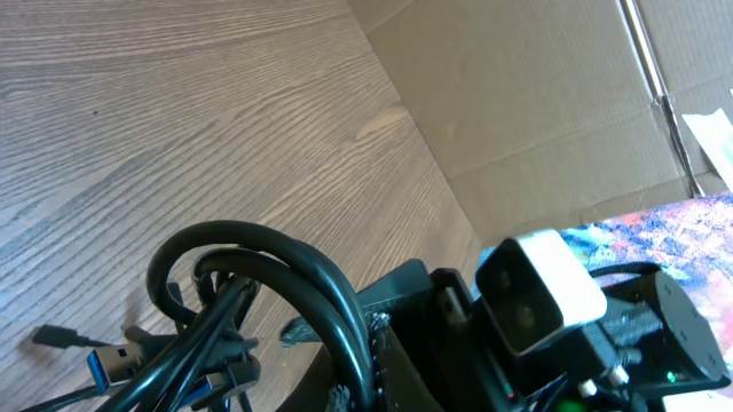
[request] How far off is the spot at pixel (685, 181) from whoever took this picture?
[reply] 27.9 in
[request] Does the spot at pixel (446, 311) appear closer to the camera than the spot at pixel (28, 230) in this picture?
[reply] yep
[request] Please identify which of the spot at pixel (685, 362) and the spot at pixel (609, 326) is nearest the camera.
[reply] the spot at pixel (609, 326)
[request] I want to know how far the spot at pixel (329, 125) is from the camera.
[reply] 23.9 in
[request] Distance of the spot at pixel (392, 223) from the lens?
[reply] 26.1 in
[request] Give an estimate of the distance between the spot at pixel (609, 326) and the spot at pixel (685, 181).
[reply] 30.3 in
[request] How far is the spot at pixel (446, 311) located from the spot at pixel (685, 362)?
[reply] 4.4 in
